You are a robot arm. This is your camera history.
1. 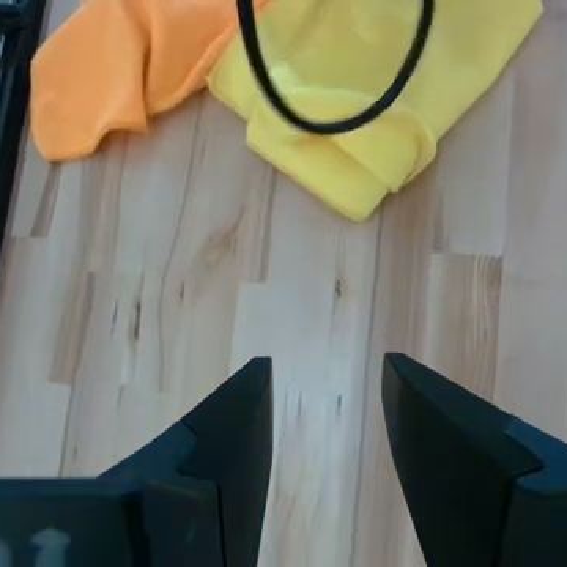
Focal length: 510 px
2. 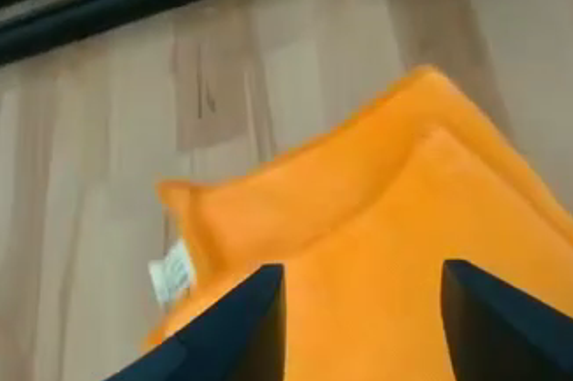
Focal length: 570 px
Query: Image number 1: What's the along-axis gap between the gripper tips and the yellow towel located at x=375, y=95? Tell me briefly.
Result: Roughly 26.7 cm.
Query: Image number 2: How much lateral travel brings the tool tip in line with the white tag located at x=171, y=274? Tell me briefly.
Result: Approximately 7.8 cm to the left.
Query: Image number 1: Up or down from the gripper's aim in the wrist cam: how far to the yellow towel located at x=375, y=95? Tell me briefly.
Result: Roughly 6.1 cm up.
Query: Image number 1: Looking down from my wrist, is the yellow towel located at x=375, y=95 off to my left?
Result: Nope.
